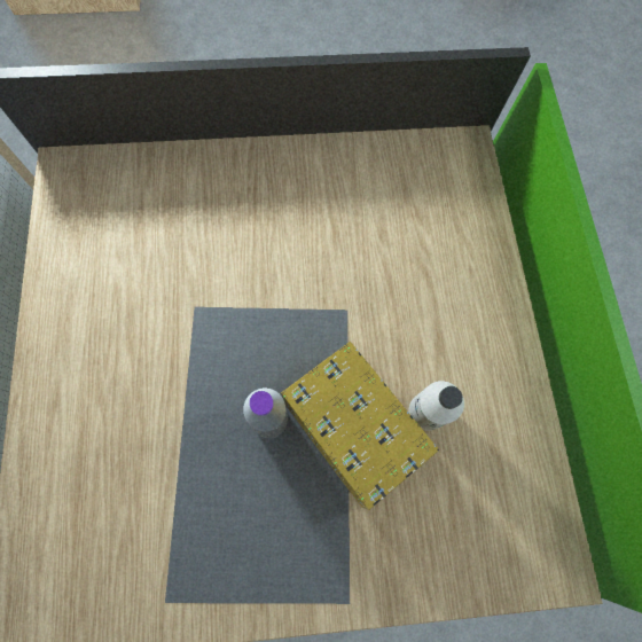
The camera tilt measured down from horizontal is 71 deg.
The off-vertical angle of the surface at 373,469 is 90 deg.
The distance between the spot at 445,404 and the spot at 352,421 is 13 cm.
